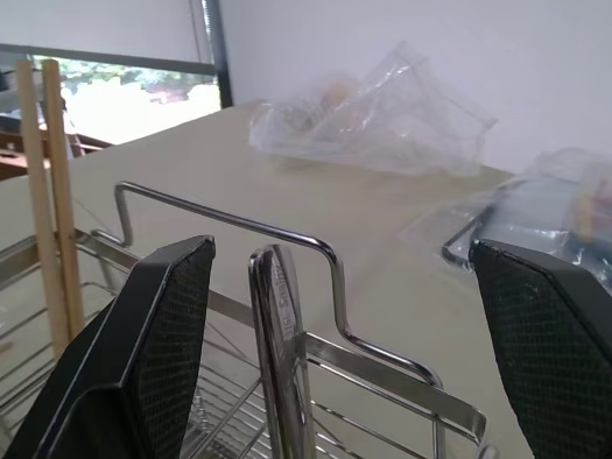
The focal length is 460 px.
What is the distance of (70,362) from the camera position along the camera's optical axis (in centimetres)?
5.9

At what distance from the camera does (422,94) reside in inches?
24.57

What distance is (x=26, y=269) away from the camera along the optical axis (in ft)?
0.665

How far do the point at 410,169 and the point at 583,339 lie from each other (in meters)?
0.502

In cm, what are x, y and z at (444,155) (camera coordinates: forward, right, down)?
(56.8, 16.7, -9.0)

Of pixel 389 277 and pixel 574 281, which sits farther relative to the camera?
pixel 389 277

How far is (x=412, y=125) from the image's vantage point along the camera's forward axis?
23.27 inches

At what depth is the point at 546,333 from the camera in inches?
2.95

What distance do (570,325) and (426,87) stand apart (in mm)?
611

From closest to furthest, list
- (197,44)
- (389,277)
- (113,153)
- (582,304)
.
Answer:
(582,304) < (389,277) < (113,153) < (197,44)

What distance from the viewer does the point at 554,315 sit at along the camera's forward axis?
0.073 m

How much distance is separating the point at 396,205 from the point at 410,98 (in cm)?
18.6

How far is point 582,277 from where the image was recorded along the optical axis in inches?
3.02

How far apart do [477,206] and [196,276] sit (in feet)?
1.426

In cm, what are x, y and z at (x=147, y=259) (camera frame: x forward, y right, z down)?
(8.1, -2.9, 0.5)

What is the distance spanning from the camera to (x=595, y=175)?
0.464m

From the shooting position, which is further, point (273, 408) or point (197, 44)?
point (197, 44)

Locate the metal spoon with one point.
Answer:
(276, 357)
